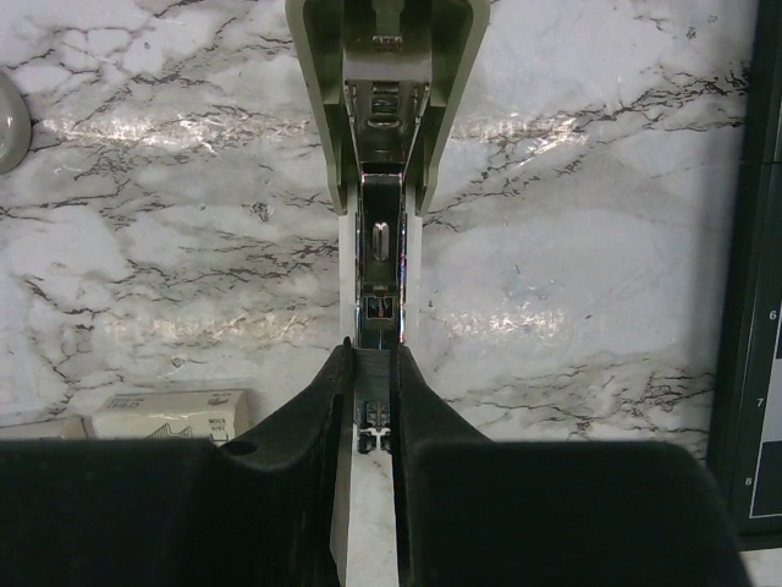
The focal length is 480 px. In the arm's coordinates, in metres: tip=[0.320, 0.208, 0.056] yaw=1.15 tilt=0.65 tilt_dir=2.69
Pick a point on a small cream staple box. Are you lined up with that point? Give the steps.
Small cream staple box: pixel (186, 415)
Where the gripper would land if lowered vertically: (375, 351)
Offset right in the image ≈ -0.072 m
Offset up in the image ≈ -0.030 m
Image right, in the arm's axes = (cos(yaw), sin(yaw)) = (cos(1.15), sin(1.15)) = (0.408, 0.913)
Image up, in the arm's axes = (-sin(yaw), cos(yaw)) = (-0.913, 0.408)
Move = offset right × image right + offset up × image up = -0.072 × (0.408, 0.913) + (-0.030) × (-0.913, 0.408) = (-0.002, -0.078) m
Target = tip + move = (0.320, 0.208) + (-0.002, -0.078) = (0.318, 0.130) m
Length of the move = √((-0.002)² + (-0.078)²) = 0.078 m
Lined up (within 0.02 m)? 0.078 ≥ 0.02, so no
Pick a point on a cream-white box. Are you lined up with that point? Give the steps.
Cream-white box: pixel (66, 428)
Where the gripper would land if lowered vertically: (375, 351)
Offset right in the image ≈ -0.125 m
Offset up in the image ≈ -0.041 m
Image right, in the arm's axes = (cos(yaw), sin(yaw)) = (cos(1.15), sin(1.15)) = (0.408, 0.913)
Image up, in the arm's axes = (-sin(yaw), cos(yaw)) = (-0.913, 0.408)
Move = offset right × image right + offset up × image up = -0.125 × (0.408, 0.913) + (-0.041) × (-0.913, 0.408) = (-0.014, -0.131) m
Target = tip + move = (0.320, 0.208) + (-0.014, -0.131) = (0.306, 0.077) m
Length of the move = √((-0.014)² + (-0.131)²) = 0.132 m
Lined up (within 0.02 m)? 0.132 ≥ 0.02, so no
